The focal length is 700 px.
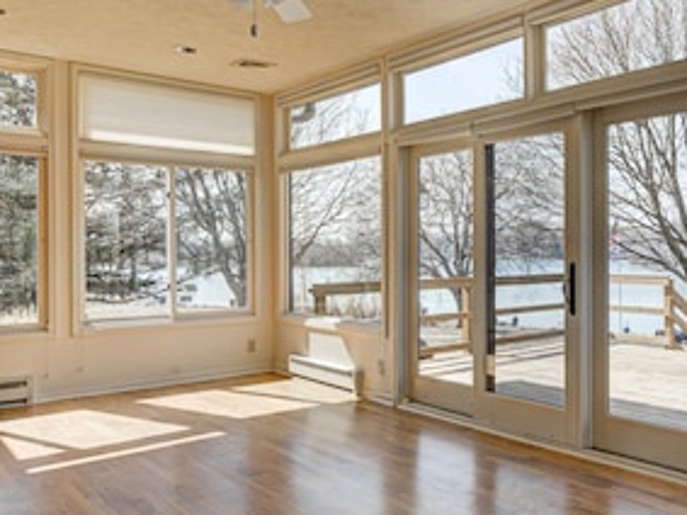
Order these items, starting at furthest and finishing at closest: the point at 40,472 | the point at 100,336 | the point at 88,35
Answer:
the point at 100,336 > the point at 88,35 > the point at 40,472

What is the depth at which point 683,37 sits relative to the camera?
3.57 meters

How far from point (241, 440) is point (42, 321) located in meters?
2.65

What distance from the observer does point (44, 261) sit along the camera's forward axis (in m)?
6.85

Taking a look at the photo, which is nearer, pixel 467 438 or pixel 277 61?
pixel 467 438

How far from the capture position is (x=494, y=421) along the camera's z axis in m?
4.86

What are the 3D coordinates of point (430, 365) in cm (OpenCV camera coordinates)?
(71, 85, 555)

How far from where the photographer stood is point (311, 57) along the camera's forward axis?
616 centimetres

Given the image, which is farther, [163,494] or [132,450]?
[132,450]

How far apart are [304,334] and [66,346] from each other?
198 cm

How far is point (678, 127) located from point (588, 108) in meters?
0.59

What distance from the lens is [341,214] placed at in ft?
22.3

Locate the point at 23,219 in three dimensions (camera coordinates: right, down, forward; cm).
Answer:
(-258, -32, 677)

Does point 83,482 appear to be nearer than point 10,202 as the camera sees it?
Yes

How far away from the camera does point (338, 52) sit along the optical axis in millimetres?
5958

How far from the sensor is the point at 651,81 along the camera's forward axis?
365 centimetres

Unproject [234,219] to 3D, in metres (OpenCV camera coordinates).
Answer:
(-1.03, -0.38, 7.66)

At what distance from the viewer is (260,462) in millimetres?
4491

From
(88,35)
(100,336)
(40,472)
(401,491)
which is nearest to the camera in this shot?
(401,491)

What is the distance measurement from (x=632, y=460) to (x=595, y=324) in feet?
2.72

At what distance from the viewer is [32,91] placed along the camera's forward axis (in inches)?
267

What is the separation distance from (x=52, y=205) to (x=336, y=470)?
386cm

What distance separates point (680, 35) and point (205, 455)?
3810 mm
